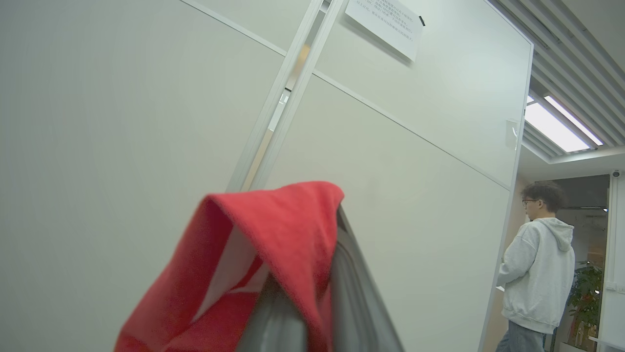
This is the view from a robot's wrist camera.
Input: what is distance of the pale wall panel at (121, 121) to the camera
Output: 55.3 centimeters.
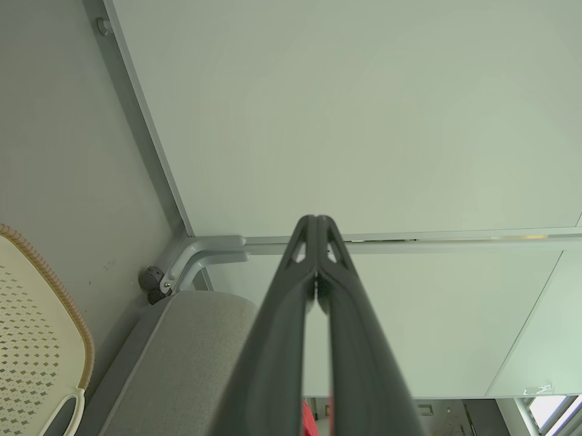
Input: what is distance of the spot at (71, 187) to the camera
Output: 59.9 centimeters.
